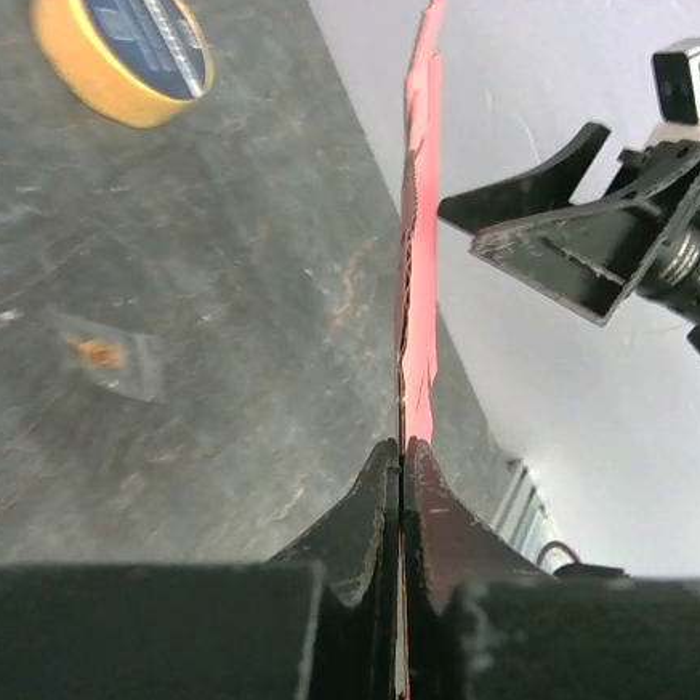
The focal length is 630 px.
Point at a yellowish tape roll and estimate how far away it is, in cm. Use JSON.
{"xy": [124, 45], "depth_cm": 37.1}
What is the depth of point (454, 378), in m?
0.736
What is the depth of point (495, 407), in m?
0.815
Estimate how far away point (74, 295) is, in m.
0.338
